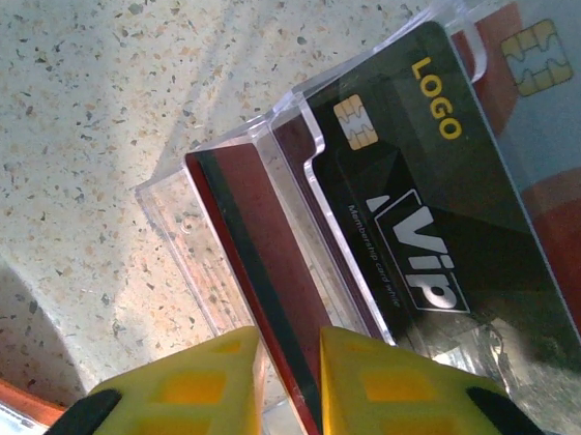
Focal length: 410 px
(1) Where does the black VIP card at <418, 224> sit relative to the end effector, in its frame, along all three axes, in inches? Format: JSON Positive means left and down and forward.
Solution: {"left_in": -1.0, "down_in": -1.2, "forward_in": 0.2}
